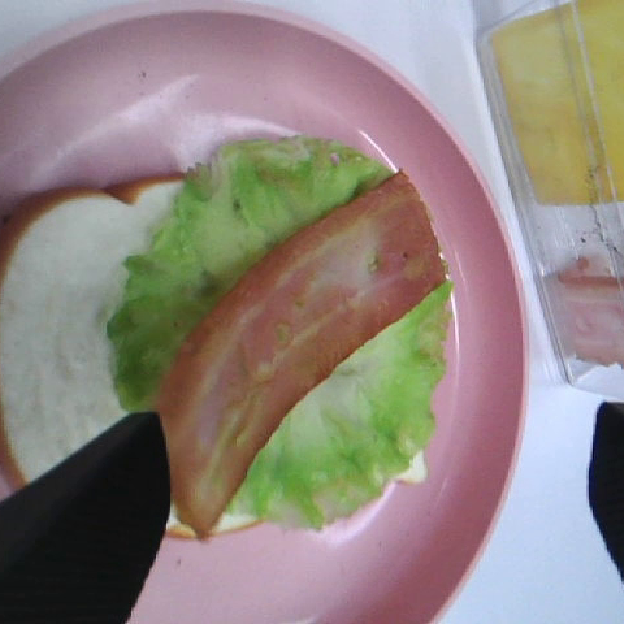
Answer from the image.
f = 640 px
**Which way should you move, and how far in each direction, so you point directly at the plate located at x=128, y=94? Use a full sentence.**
To aim the arm at the plate, jog it 6.7 cm left and 5.8 cm up.

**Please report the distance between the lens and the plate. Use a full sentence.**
In this image, the depth of the plate is roughly 17.9 cm.

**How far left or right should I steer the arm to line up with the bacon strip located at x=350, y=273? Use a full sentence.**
Measured left/right from the fingertips, the bacon strip located at x=350, y=273 sits 0.7 cm left.

